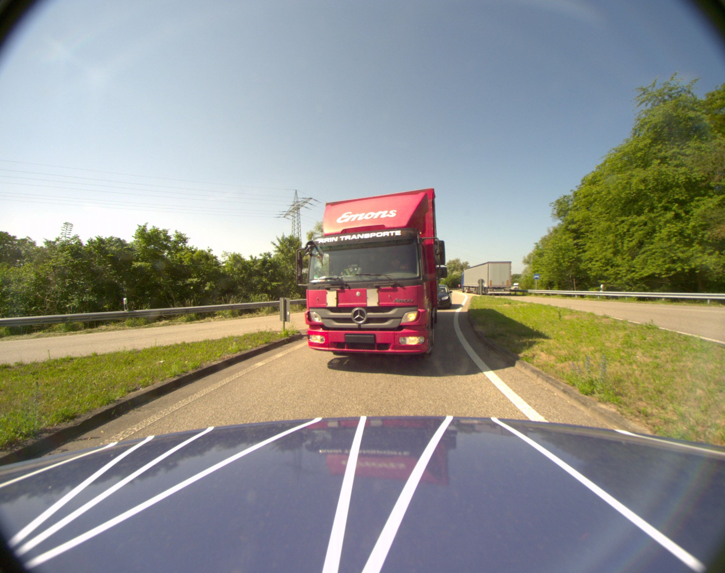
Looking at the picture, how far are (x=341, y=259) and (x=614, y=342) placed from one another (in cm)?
660

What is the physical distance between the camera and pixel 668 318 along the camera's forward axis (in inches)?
392

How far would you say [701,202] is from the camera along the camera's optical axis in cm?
1900

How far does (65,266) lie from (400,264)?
70.3 ft

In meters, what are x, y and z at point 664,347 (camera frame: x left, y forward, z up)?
(-6.29, 5.33, -1.21)

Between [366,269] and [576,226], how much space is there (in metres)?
36.5

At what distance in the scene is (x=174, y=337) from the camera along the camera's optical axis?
9.33m

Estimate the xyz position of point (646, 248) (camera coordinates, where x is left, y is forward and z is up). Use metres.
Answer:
(-24.32, 21.89, 3.52)

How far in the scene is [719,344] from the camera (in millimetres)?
5944

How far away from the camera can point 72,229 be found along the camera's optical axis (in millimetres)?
13994

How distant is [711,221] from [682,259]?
13.2 feet

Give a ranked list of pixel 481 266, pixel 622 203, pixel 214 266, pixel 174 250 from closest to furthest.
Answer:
pixel 174 250
pixel 214 266
pixel 622 203
pixel 481 266

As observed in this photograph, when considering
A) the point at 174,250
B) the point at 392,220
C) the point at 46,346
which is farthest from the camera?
the point at 174,250

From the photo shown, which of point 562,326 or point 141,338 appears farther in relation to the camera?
point 141,338

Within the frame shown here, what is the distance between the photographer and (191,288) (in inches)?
752

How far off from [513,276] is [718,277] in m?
13.6

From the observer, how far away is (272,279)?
24892 millimetres

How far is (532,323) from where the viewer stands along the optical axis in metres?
9.12

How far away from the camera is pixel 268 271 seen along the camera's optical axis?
996 inches

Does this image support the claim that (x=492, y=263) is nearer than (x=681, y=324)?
No

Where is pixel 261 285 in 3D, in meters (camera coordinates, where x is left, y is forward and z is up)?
(8.82, 22.00, 0.37)

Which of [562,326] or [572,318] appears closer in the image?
[562,326]

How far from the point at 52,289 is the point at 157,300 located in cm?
517
